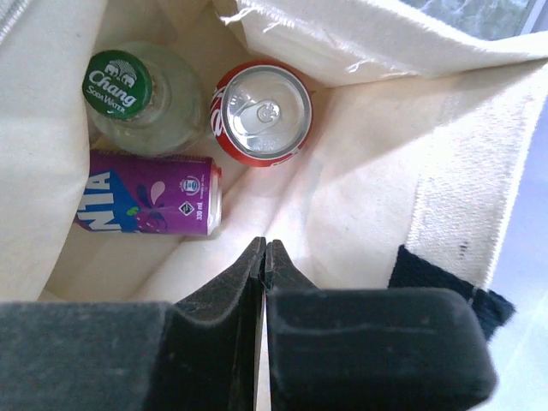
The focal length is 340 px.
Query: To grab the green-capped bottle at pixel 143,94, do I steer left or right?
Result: Left
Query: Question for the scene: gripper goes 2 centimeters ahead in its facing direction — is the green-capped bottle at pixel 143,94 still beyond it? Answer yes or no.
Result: Yes
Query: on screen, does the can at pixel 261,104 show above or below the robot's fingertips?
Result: Above
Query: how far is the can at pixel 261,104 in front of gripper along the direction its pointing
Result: 8.7 centimeters
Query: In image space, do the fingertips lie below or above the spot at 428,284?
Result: Above
